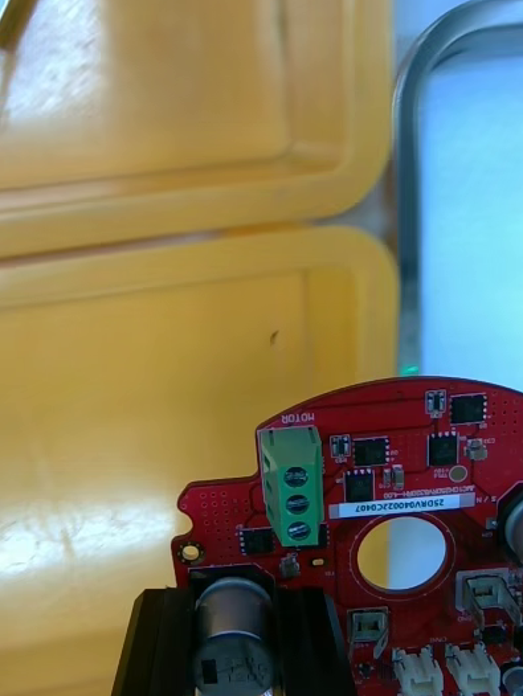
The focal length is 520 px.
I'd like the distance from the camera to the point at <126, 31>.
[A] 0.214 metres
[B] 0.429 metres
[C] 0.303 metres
[A]
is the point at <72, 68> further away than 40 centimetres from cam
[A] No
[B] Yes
[A]
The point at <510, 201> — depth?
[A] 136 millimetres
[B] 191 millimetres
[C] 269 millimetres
[C]
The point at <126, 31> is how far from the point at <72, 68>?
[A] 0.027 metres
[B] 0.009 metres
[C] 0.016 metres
[A]
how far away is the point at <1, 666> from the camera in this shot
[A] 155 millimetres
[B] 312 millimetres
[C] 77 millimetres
[B]
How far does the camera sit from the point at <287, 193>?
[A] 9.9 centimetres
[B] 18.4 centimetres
[B]
